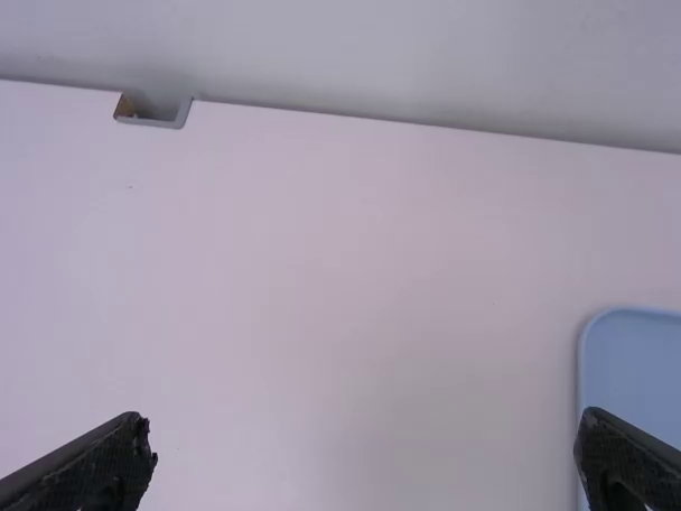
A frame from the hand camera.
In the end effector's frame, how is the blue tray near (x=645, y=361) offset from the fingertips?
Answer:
19.2 centimetres right, 10.9 centimetres down, 17.0 centimetres forward
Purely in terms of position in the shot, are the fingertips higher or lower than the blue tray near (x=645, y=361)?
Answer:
lower
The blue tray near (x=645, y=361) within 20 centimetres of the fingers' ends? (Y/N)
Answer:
N
